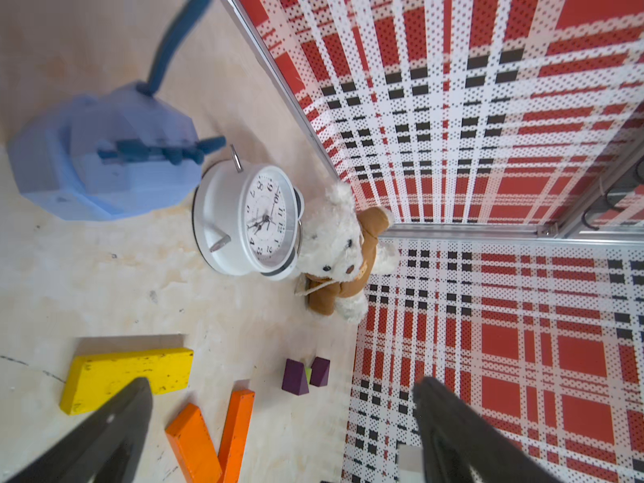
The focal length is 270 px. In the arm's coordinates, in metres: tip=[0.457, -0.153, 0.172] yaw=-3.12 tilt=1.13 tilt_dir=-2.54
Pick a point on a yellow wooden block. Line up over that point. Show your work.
Yellow wooden block: at (100, 374)
Spot straight below the gripper: (69, 332)
Gap right in the image ≈ 0.012 m
Gap up in the image ≈ -0.026 m
Image right, in the arm's axes = (cos(yaw), sin(yaw)) = (cos(-3.12), sin(-3.12)) = (-1.000, -0.022)
Image up, in the arm's axes = (-sin(yaw), cos(yaw)) = (0.022, -1.000)
Move = gap right · image right + gap up · image up = 0.012 · (-1.000, -0.022) + (-0.026) · (0.022, -1.000) = (-0.013, 0.026) m
Target = tip + move = (0.457, -0.153) + (-0.013, 0.026) = (0.444, -0.127) m
Distance to move = √((-0.013)² + 0.026²) = 0.029 m
Lined up before the move (within 0.02 m)? 0.029 ≥ 0.02, so no
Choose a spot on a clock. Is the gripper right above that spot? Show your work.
Clock: at (247, 202)
Spot straight below the gripper: (69, 332)
Gap right in the image ≈ 0.117 m
Gap up in the image ≈ 0.090 m
Image right, in the arm's axes = (cos(yaw), sin(yaw)) = (cos(-3.12), sin(-3.12)) = (-1.000, -0.022)
Image up, in the arm's axes = (-sin(yaw), cos(yaw)) = (0.022, -1.000)
Move = gap right · image right + gap up · image up = 0.117 · (-1.000, -0.022) + 0.090 · (0.022, -1.000) = (-0.115, -0.093) m
Target = tip + move = (0.457, -0.153) + (-0.115, -0.093) = (0.342, -0.246) m
Distance to move = √((-0.115)² + (-0.093)²) = 0.148 m
Lined up (within 0.02 m)? 0.148 ≥ 0.02, so no
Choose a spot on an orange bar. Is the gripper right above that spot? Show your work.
Orange bar: at (188, 436)
Spot straight below the gripper: (69, 332)
Gap right in the image ≈ 0.090 m
Gap up in the image ≈ -0.106 m
Image right, in the arm's axes = (cos(yaw), sin(yaw)) = (cos(-3.12), sin(-3.12)) = (-1.000, -0.022)
Image up, in the arm's axes = (-sin(yaw), cos(yaw)) = (0.022, -1.000)
Move = gap right · image right + gap up · image up = 0.090 · (-1.000, -0.022) + (-0.106) · (0.022, -1.000) = (-0.092, 0.104) m
Target = tip + move = (0.457, -0.153) + (-0.092, 0.104) = (0.365, -0.049) m
Distance to move = √((-0.092)² + 0.104²) = 0.139 m
Lined up (within 0.02 m)? 0.139 ≥ 0.02, so no
